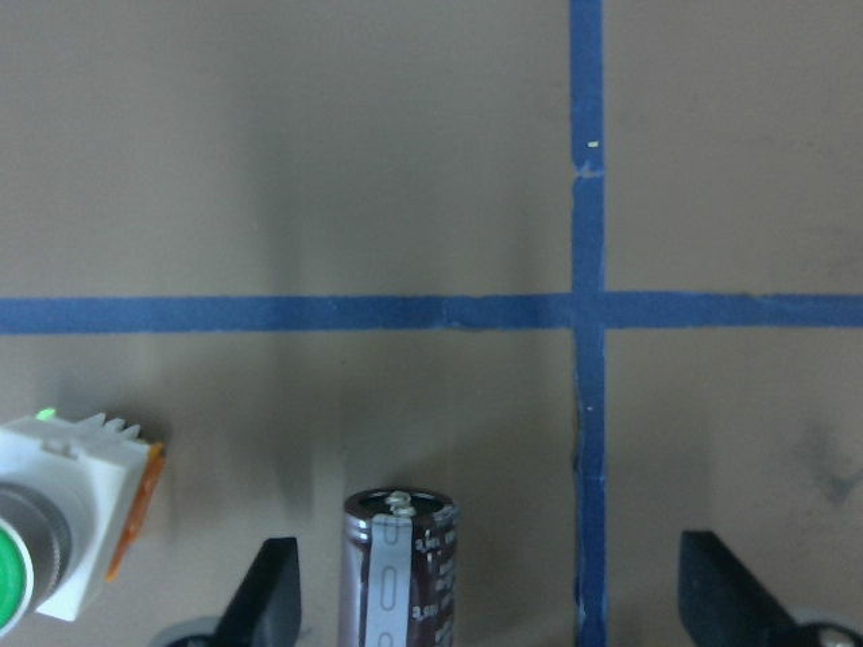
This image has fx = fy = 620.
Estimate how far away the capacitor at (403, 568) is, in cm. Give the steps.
Actual size ≈ 2.8 cm
Endpoints: (342, 566), (455, 570)
Size in pixels = √((455 - 342)² + (570 - 566)²) = 113 px
Depth = focal length · actual size / size in pixels = 620 · 2.8 / 113 = 15.4 cm
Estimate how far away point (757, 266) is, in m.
0.187
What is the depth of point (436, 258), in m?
0.178
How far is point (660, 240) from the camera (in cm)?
18.4
